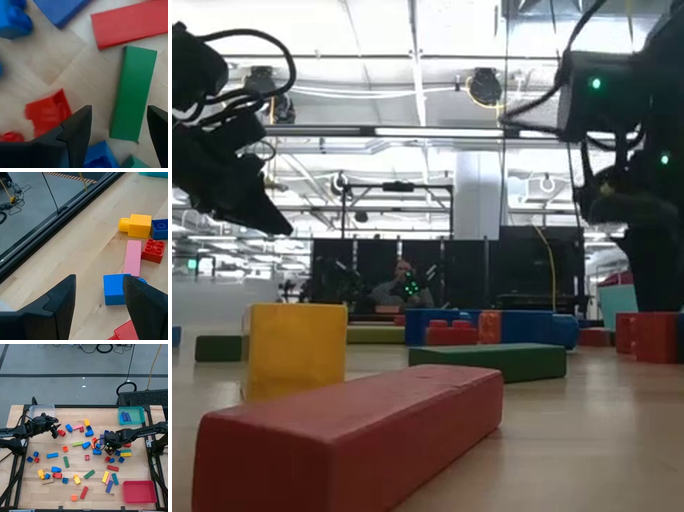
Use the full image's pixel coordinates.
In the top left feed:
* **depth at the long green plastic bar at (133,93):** 11.5 centimetres
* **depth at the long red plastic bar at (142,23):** 10.3 centimetres
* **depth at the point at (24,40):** 13.1 centimetres
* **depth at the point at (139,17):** 10.2 centimetres
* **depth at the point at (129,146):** 13.5 centimetres
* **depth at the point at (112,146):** 13.7 centimetres
